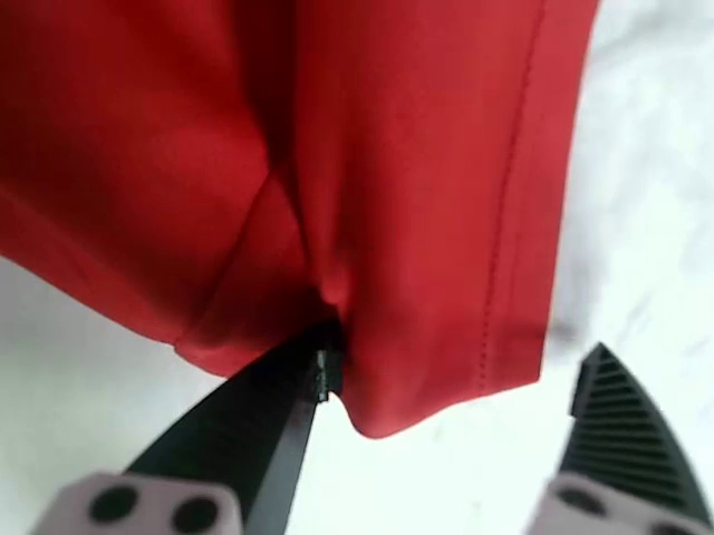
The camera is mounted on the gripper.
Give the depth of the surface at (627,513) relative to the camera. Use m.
Estimated at 0.071 m.
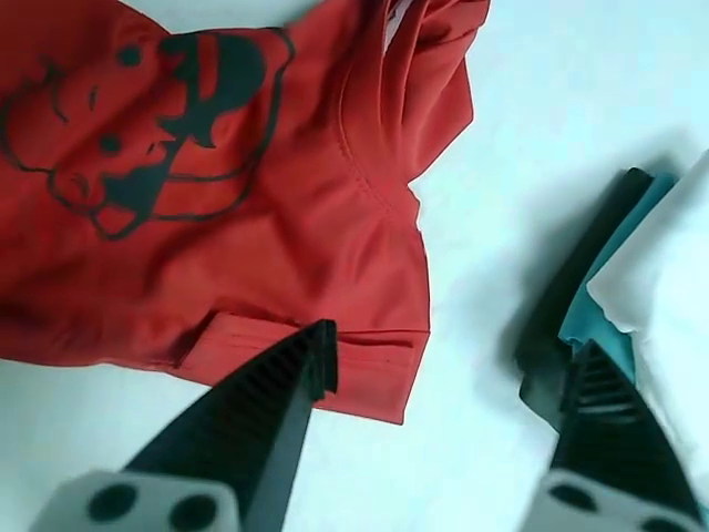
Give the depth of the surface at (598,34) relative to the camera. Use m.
Estimated at 0.288 m.
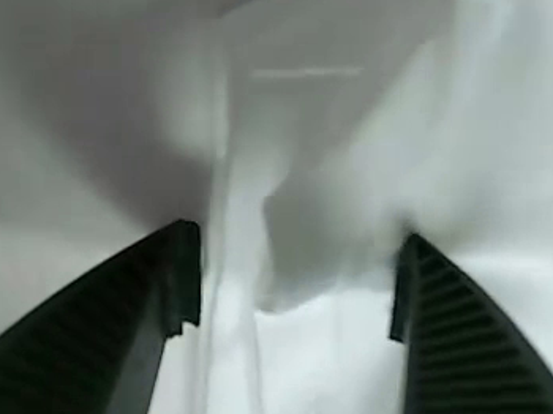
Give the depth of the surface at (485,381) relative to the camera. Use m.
Estimated at 0.094 m.
